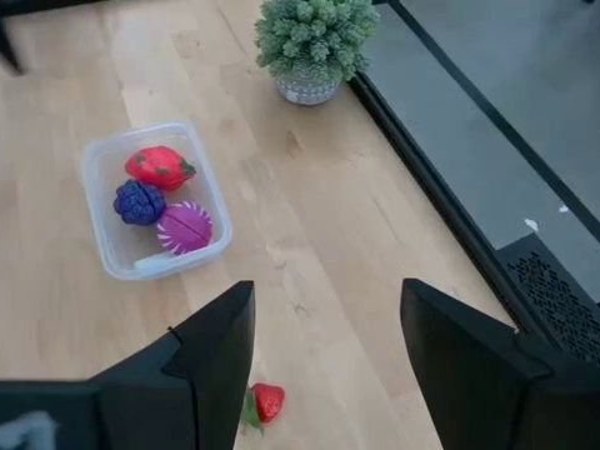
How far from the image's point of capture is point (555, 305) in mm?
1051

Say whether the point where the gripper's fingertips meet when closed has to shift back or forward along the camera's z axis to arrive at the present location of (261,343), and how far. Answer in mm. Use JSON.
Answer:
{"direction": "forward", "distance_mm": 275}

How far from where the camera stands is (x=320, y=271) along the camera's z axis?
42.8 centimetres

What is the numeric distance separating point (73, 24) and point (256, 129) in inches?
13.45

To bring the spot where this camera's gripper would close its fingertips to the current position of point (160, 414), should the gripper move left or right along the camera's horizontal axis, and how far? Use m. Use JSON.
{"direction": "left", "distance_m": 0.024}

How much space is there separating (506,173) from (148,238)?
1.58 meters

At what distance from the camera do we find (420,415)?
1.198ft

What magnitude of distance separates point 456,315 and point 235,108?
1.641 feet

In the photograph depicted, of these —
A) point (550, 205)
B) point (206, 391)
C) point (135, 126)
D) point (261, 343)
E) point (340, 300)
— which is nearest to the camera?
point (206, 391)

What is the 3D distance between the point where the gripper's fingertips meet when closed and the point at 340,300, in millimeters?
312

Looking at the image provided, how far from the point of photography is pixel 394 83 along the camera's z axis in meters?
1.86

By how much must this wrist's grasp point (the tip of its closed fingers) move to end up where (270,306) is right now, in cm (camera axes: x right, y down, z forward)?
(-3.7, 6.2, 29.4)

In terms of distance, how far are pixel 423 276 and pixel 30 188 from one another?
1.464 ft

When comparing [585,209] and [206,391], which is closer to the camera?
[206,391]

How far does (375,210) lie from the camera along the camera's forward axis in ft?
1.55

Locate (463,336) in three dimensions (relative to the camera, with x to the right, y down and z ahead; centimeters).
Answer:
(3.0, 2.1, 7.5)

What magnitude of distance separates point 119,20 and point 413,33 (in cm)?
182.0

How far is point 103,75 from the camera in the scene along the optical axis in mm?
544

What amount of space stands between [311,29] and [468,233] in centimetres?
28.4

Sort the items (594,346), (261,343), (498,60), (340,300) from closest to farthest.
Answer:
1. (261,343)
2. (340,300)
3. (594,346)
4. (498,60)

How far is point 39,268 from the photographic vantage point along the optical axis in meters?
0.40

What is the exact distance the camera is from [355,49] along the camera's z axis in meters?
0.47

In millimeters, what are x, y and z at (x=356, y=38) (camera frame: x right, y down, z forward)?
(64, -212, 463)

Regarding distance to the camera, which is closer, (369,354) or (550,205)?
(369,354)

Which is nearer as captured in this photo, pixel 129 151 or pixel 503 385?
pixel 503 385

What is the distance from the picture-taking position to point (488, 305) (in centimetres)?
42.7

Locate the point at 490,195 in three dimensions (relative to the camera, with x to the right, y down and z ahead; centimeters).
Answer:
(73.1, -11.2, 157.4)
